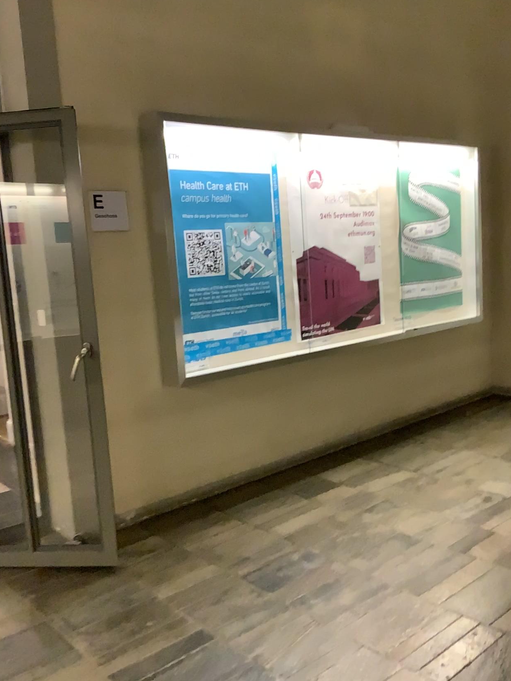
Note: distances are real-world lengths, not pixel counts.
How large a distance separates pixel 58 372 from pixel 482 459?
2730mm

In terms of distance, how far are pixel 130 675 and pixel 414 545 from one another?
1.48 metres

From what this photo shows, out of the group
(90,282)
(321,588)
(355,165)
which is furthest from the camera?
(355,165)

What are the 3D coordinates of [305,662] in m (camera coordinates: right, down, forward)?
(0.18, 1.14, 2.33)

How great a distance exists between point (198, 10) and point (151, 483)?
272 cm

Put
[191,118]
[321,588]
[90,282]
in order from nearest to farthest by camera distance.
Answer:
[321,588]
[90,282]
[191,118]

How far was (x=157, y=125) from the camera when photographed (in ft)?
11.8

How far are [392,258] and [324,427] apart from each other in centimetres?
139

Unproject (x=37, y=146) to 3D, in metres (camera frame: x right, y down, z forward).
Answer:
(-1.05, -0.93, 3.18)

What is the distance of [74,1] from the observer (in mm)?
3287

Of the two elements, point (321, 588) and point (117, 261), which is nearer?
point (321, 588)

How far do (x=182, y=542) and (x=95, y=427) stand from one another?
30.9 inches

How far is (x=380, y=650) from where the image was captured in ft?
7.77

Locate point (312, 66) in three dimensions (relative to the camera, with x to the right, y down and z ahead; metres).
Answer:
(0.38, -1.83, 4.37)

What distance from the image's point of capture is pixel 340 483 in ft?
13.4

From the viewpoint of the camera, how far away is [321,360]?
460 cm

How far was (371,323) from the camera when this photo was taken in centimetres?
487

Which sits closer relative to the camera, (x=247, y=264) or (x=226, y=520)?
(x=226, y=520)

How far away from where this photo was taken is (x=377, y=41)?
473 cm

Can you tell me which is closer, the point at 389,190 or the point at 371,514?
the point at 371,514

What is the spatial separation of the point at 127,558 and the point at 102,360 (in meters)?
1.03

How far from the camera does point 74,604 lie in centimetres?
283

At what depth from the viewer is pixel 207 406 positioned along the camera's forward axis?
13.1 feet
